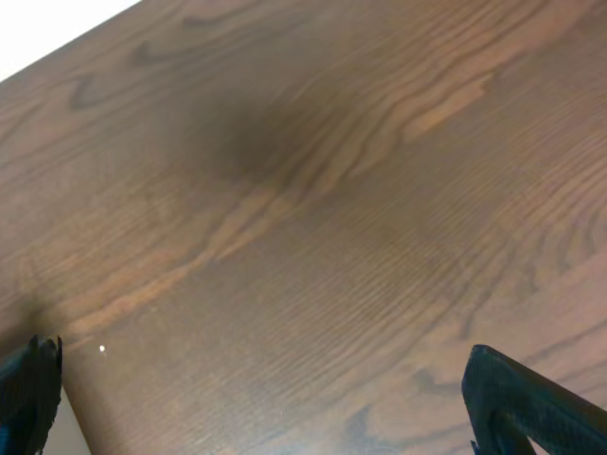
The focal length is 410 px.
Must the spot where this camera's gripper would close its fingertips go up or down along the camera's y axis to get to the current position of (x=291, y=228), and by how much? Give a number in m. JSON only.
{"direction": "up", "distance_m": 0.034}

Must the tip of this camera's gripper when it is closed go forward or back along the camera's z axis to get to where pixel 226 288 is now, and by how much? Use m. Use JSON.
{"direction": "forward", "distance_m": 0.294}

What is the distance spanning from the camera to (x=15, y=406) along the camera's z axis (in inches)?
2.92

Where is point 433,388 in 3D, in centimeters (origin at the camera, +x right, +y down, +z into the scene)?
(10.9, 13.6, 35.9)

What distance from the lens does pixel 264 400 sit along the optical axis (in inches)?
14.10

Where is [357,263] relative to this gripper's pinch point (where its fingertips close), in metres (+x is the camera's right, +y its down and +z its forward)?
(0.060, -0.001, 0.298)

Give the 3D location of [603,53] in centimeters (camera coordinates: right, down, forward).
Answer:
(30.7, -17.9, 45.2)

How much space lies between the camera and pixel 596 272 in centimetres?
38.5

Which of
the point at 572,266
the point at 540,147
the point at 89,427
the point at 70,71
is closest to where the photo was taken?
the point at 89,427

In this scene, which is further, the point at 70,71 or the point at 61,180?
the point at 70,71

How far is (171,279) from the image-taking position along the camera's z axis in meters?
0.392

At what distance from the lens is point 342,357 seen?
36.8 centimetres

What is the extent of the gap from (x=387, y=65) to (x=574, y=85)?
18.6 centimetres

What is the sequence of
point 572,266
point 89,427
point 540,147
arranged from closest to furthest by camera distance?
point 89,427 < point 572,266 < point 540,147

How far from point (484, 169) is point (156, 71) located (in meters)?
0.375

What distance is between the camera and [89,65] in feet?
1.556

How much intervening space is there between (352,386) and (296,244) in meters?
0.136

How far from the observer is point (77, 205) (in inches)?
16.45

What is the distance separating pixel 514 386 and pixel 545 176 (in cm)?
39.2

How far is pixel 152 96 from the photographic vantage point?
0.457 m

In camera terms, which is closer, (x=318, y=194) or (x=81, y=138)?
(x=318, y=194)

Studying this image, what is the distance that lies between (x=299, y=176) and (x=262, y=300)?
0.130m

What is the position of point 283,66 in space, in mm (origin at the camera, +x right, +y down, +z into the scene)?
(-23, -182, 462)

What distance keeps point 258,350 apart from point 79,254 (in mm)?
211

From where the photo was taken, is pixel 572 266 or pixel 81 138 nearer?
pixel 572 266

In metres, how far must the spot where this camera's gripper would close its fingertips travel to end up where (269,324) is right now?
0.289

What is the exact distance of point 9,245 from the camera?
1.334ft
